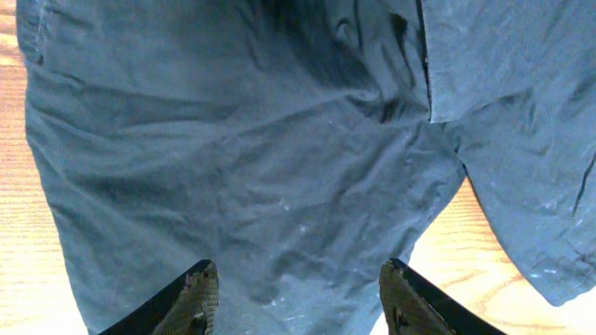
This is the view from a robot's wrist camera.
What's the distance between the gripper's fingertips and the cloth at (x=240, y=148)?
(1) 11 in
(2) 49 in
(3) 24 in
(4) 5 in
Answer:
4
